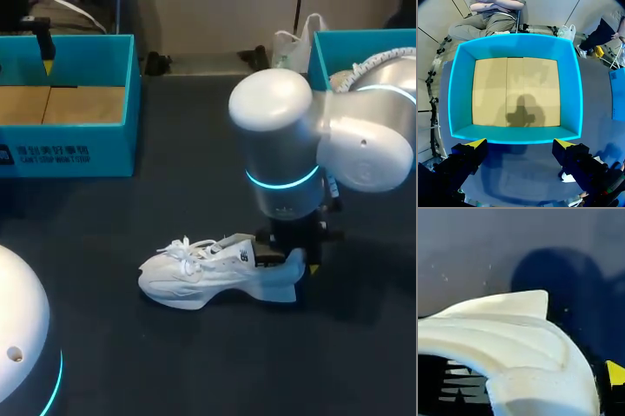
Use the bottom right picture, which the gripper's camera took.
**Give me the range from the camera to the spot at (482, 222). Report lengths in centimetres.**
15.6 centimetres.

**how about the shoe at (456, 348), is it farther than 20 centimetres from the camera
(Y/N)**
N.

**Looking at this photo, what's the depth of the spot at (485, 241) in centimetres?**
15.7 centimetres.

**Along the viewing direction, how far away is the spot at (511, 239) in centimetres?**
15.5 centimetres.

**Report the depth value at the spot at (623, 361). Report lengths in centimetres.**
15.8 centimetres.

**Where along the depth axis is the spot at (481, 248), counting from the camera in centimetres?**
15.8 centimetres.

**What is the Euclidean distance between the spot at (511, 239) and the shoe at (456, 348) in centimetres?**
9.9 centimetres.

**how far away is the spot at (538, 243) from the camera in this shot
Report lengths in centimetres.**
15.4 centimetres.

